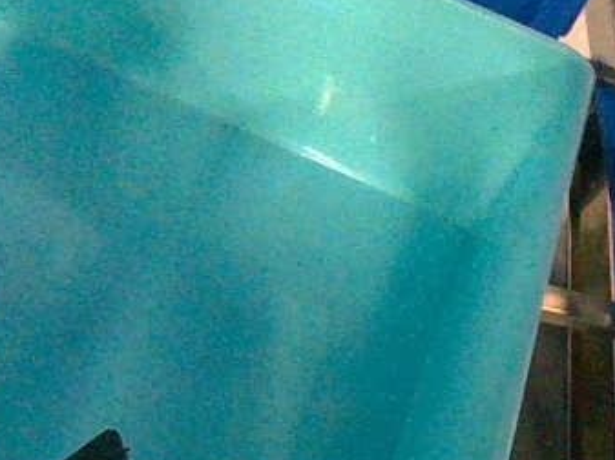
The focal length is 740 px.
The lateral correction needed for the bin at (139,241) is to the left.
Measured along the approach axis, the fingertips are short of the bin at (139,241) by 19.4 cm.
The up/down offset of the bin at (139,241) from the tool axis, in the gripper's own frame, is 6.6 cm down.
